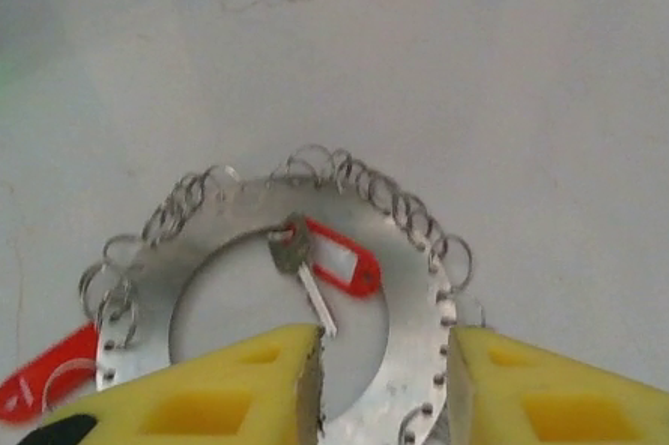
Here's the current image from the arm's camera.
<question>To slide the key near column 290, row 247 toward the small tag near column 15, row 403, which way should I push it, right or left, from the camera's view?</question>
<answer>left</answer>
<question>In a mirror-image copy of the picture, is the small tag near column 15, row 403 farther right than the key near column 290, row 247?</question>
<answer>yes</answer>
